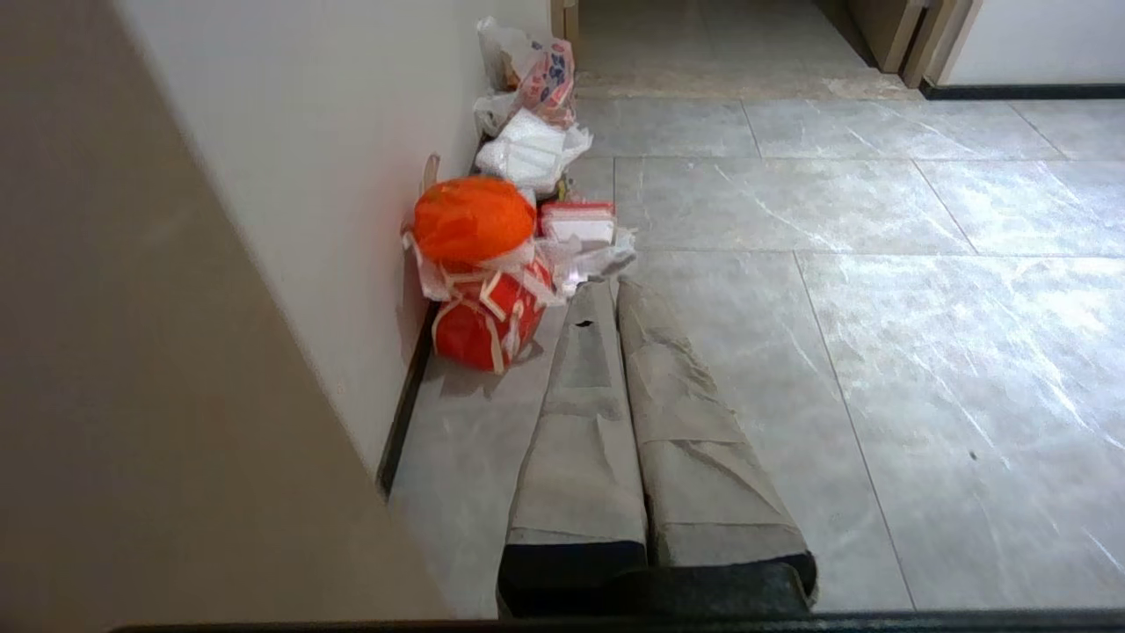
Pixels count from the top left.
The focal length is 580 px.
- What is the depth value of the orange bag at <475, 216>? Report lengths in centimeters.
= 89.6
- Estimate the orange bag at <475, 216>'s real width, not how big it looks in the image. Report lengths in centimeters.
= 19.9
